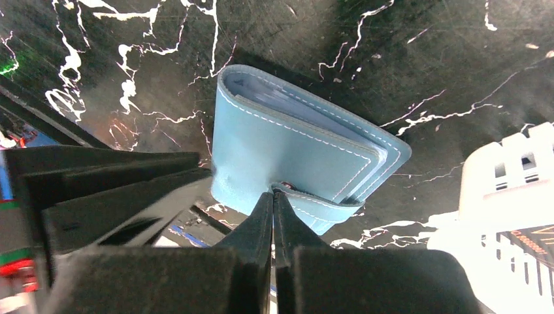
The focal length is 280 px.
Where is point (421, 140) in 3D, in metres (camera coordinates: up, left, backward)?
(0.007, -0.057, -0.112)

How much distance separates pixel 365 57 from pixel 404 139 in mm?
39

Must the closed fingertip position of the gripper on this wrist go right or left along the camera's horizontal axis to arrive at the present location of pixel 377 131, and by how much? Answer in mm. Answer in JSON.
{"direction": "right", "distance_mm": 42}

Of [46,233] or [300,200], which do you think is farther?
[300,200]

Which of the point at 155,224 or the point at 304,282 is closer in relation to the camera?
the point at 304,282

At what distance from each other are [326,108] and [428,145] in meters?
0.04

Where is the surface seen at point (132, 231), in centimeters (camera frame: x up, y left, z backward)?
(-3.4, 7.0, -13.5)

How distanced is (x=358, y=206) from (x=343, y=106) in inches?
2.19

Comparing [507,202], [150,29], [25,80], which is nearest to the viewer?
[507,202]

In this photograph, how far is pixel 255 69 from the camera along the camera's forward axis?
11.3cm

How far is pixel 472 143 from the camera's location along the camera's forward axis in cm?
10.4

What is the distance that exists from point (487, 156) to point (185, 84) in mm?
128

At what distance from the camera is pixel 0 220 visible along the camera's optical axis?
98 millimetres

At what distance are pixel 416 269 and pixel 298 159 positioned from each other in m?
0.10

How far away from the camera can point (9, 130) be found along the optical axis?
0.25 metres

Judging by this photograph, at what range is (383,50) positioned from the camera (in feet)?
0.30

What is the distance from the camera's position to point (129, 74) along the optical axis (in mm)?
146

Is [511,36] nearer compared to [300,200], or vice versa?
[511,36]

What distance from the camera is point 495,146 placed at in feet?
0.32

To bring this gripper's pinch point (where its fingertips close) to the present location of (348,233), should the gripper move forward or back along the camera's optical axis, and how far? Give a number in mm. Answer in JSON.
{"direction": "forward", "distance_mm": 40}

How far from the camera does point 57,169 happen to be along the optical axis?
0.12 meters

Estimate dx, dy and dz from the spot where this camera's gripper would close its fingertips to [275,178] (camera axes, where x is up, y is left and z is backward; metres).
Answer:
(0.009, -0.001, -0.001)

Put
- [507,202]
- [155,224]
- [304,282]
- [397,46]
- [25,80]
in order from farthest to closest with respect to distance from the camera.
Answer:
1. [25,80]
2. [155,224]
3. [397,46]
4. [507,202]
5. [304,282]

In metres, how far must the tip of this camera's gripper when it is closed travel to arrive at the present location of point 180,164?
0.06

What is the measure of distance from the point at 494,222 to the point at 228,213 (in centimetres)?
19.5

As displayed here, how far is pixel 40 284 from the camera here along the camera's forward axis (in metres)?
0.10

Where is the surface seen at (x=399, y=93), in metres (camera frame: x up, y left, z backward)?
(0.023, -0.043, -0.100)
